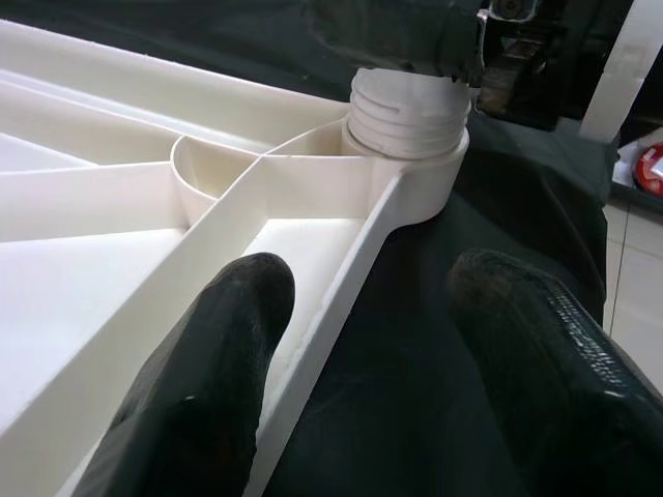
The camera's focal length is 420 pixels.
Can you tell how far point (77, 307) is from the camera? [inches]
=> 5.0 in
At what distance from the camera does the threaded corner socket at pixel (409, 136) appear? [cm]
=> 13.3 cm
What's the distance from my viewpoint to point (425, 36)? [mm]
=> 98 mm
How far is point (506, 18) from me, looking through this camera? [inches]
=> 4.2 in
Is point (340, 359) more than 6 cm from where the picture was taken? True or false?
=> true
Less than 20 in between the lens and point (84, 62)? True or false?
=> true
